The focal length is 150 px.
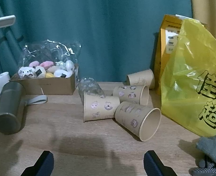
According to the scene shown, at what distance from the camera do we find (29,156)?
9.45 inches

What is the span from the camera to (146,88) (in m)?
0.384

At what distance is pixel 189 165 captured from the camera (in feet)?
0.704

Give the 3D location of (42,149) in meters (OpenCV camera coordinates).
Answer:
(-0.137, 0.124, 0.259)

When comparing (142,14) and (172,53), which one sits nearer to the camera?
(172,53)

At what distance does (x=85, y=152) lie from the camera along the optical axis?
0.260m

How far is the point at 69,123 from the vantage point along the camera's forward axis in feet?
1.104

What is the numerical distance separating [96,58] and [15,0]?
1.384ft

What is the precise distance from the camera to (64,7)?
44.6 centimetres

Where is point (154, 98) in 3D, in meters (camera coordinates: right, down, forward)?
(0.146, 0.029, 0.438)

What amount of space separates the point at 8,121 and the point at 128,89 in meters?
0.306

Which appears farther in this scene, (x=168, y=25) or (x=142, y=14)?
(x=142, y=14)

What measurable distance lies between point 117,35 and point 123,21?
0.055 meters

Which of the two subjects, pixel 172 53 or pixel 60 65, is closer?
pixel 172 53

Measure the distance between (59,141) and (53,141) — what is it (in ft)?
0.049

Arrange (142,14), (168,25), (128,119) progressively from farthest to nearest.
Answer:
1. (142,14)
2. (168,25)
3. (128,119)

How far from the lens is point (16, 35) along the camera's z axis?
0.482 metres

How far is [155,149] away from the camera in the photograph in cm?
25.9

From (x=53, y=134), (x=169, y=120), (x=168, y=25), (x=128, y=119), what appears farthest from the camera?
(x=168, y=25)

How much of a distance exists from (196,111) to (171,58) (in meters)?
0.143

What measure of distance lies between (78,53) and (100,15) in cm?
16.3

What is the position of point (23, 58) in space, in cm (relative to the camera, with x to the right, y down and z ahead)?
(-31.3, -12.3, 47.8)

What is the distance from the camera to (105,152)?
258 millimetres
